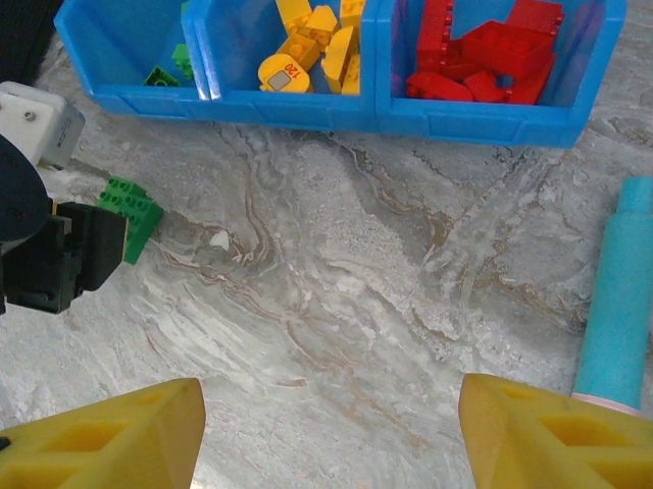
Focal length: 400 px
How far is the teal cylindrical pen-like stick at [620, 294] from where the picture was taken, in m? Number only.
0.26

Would lining up on the teal cylindrical pen-like stick at [620, 294] mean heading right?
yep

